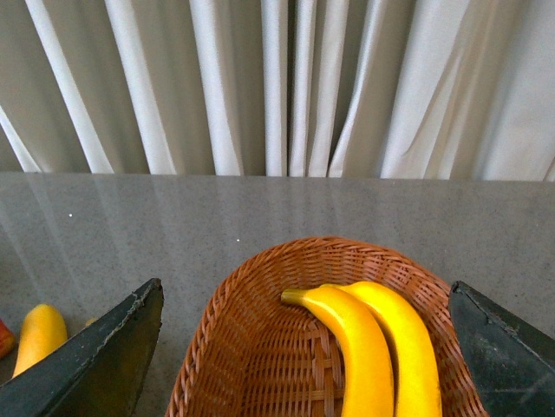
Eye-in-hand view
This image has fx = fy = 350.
<question>which of the spot at pixel [4, 258] and the spot at pixel [274, 400] does the camera see from farther away</question>
<answer>The spot at pixel [4, 258].</answer>
<question>which of the spot at pixel [210, 146] and the spot at pixel [192, 207] does the camera see from farther away</question>
<answer>The spot at pixel [210, 146].</answer>
<question>which of the spot at pixel [359, 354] and the spot at pixel [335, 54] does the camera see from farther away</question>
<answer>The spot at pixel [335, 54].</answer>
